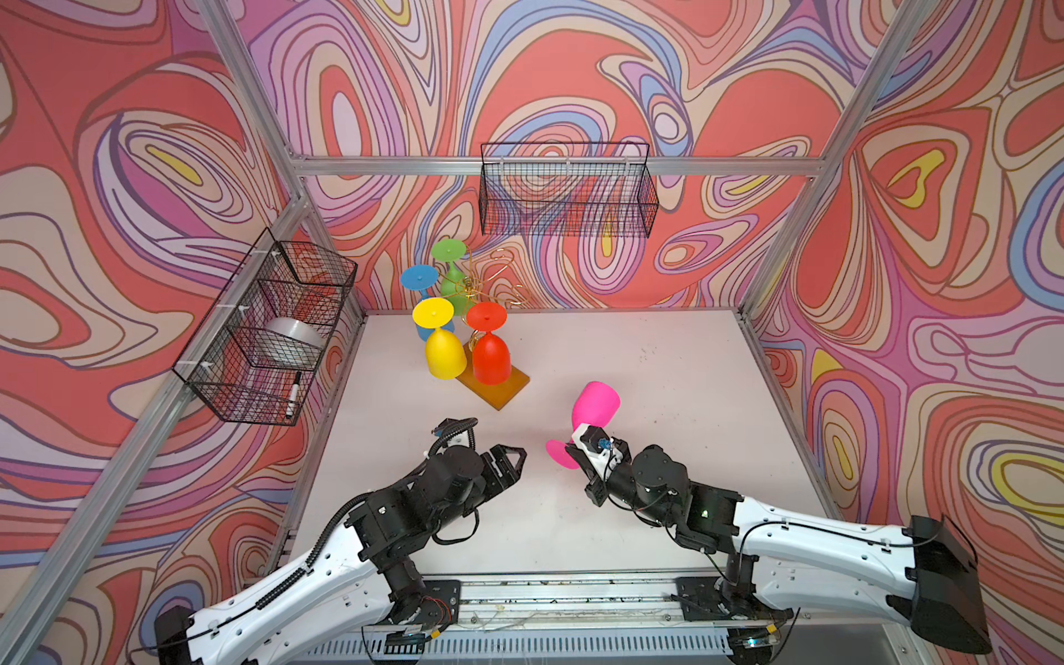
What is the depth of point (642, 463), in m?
0.56
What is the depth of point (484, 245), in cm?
110.7
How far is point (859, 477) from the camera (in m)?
0.84
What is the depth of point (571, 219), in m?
1.07
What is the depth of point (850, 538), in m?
0.47
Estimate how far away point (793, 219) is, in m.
1.03
